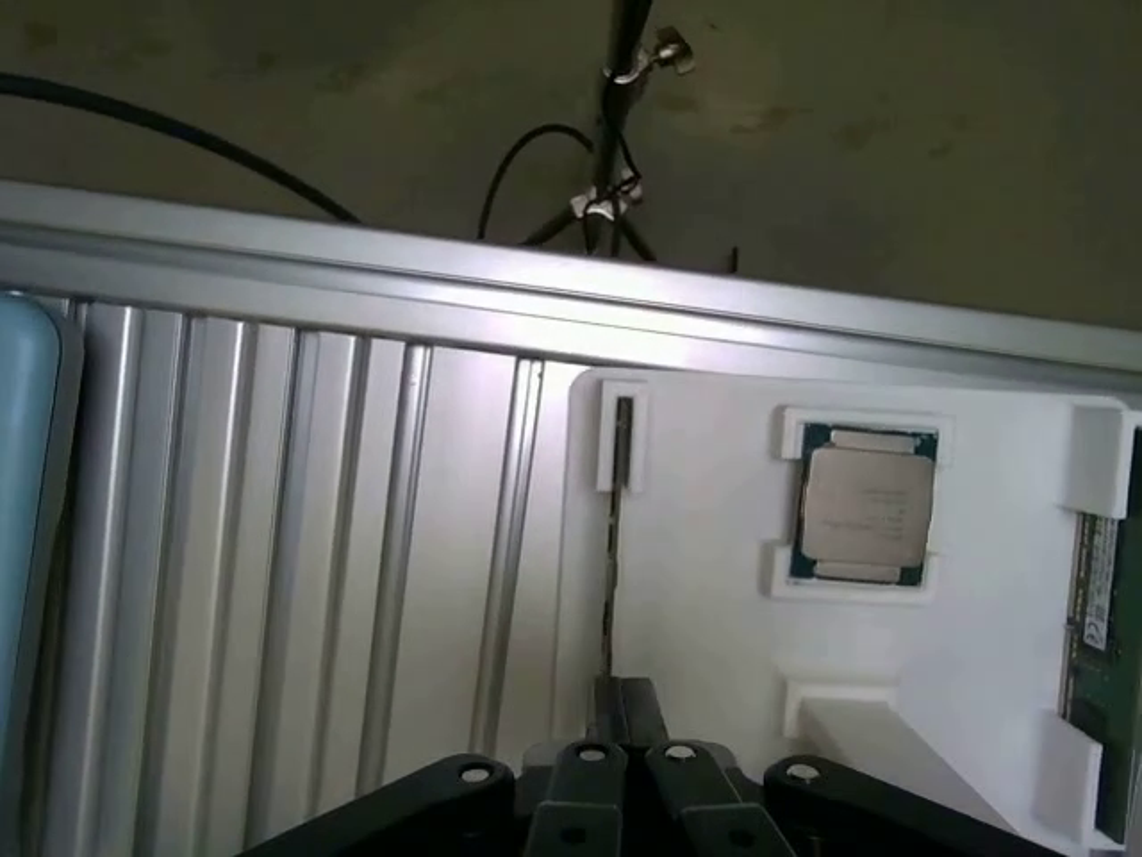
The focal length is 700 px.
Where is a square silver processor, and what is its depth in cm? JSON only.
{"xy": [866, 509], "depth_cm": 22.9}
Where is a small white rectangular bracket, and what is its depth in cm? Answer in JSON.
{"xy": [636, 391], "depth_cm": 21.6}
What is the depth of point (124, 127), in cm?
106.5
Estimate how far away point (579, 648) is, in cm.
24.5
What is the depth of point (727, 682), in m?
0.24
